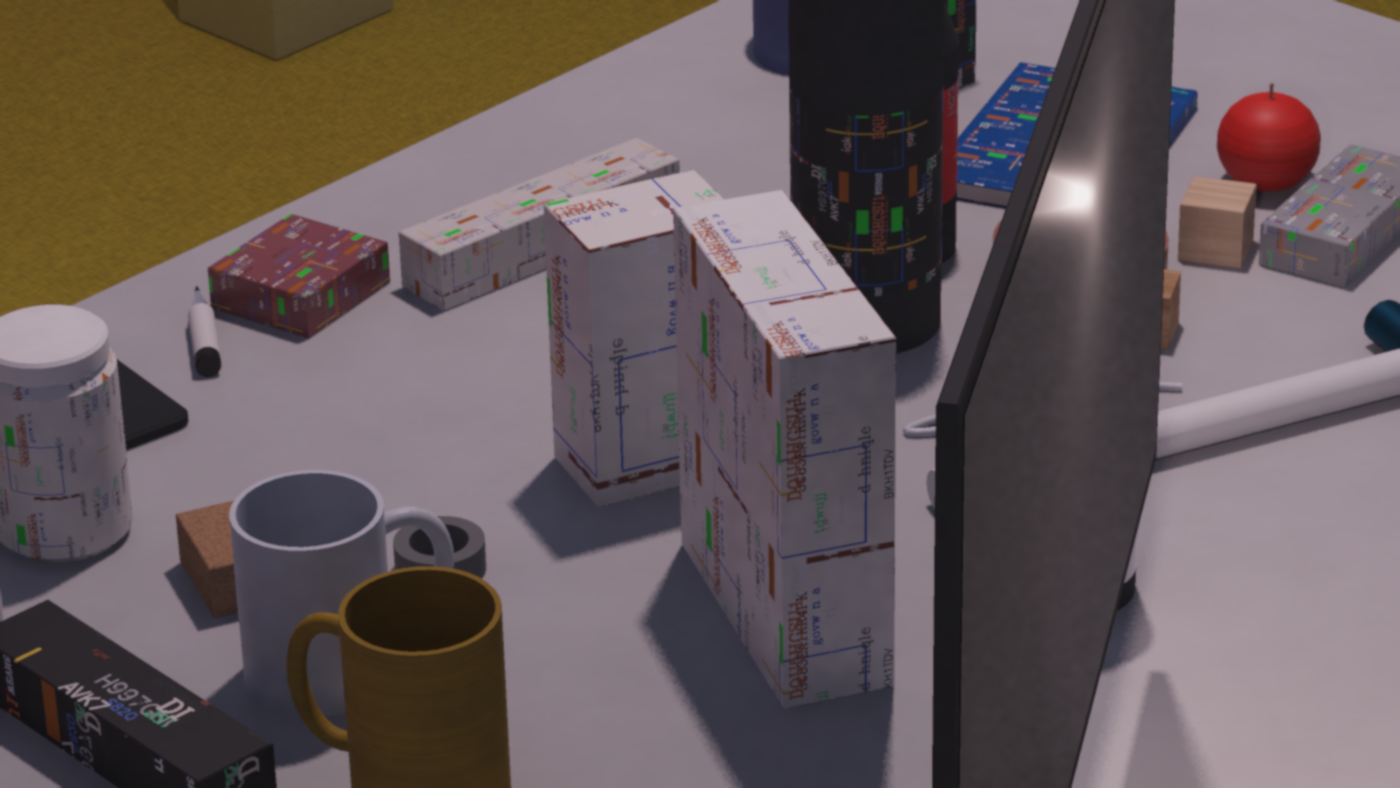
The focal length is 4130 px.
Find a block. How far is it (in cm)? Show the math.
Position in the image: (1216, 222)
Endpoints: (1211, 264), (1222, 180)
Span in the image = √((1222 - 1211)² + (264 - 180)²) = 85 px
Real span ≈ 5.1 cm
Depth = focal length · real span / span in the image = 4130 · 5.1 / 85 = 247.8 cm
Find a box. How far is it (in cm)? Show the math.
Position in the image: (299, 275)
Endpoints: (228, 254), (369, 296)
Span in the image = √((369 - 228)² + (296 - 254)²) = 147 px
Real span ≈ 8.7 cm
Depth = focal length · real span / span in the image = 4130 · 8.7 / 147 = 244.4 cm
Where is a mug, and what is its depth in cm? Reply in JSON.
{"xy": [414, 681], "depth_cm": 193.2}
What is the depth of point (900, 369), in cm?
237.9
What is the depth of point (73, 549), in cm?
220.6
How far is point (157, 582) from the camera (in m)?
2.197
